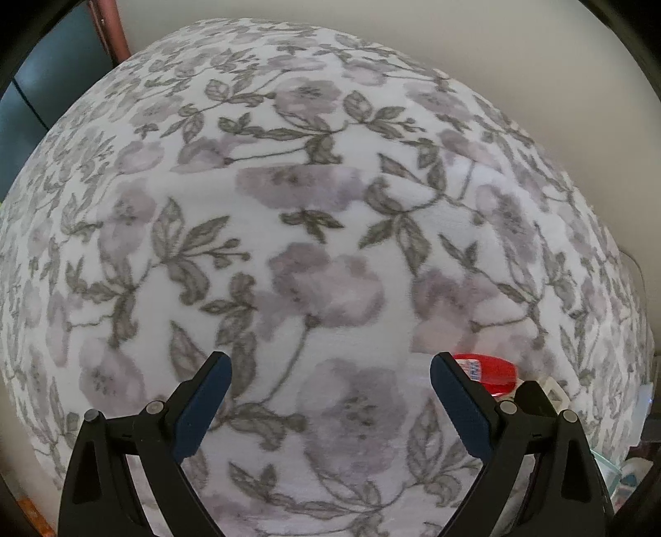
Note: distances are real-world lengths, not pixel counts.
<question>How far is pixel <412, 220> to pixel <217, 424>?</question>
<answer>171 millimeters</answer>
<question>From this vantage point, how far off is pixel <412, 220>?</question>
<answer>153 millimeters</answer>
<question>What depth does the camera see pixel <404, 98> at?</question>
<answer>195 millimeters</answer>
<question>How far from the camera would you say pixel <424, 226> is?</question>
<answer>153 millimeters</answer>
<question>Is pixel <351, 213> or is pixel <217, 424> the farther one from the camera?</question>
<answer>pixel <351, 213></answer>
<question>Estimate depth: pixel <412, 485>.</question>
<answer>116 millimeters</answer>
<question>Estimate depth: pixel <305, 260>.</question>
<answer>146 millimeters</answer>
